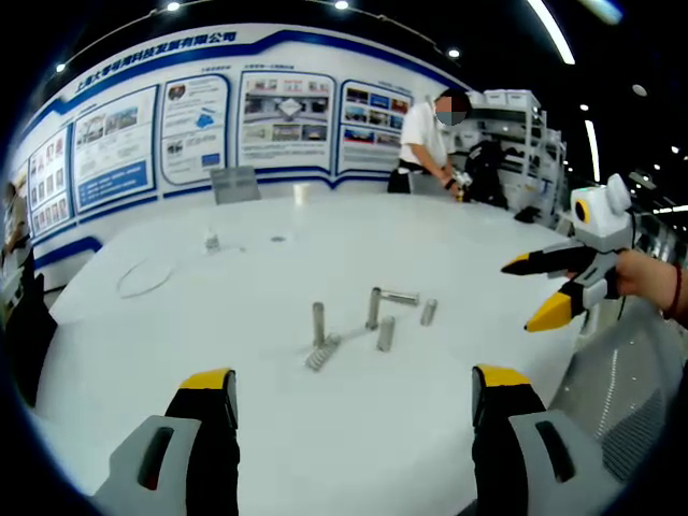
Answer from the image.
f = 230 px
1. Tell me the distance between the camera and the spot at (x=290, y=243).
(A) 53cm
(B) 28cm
A
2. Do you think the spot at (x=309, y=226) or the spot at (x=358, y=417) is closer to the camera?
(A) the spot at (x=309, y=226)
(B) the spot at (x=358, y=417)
B
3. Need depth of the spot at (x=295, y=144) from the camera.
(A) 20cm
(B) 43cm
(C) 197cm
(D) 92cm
C
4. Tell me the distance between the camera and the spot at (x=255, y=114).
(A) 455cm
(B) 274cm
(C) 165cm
C
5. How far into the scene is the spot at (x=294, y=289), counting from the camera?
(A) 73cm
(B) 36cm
B
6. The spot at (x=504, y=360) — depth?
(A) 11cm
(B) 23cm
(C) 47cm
B
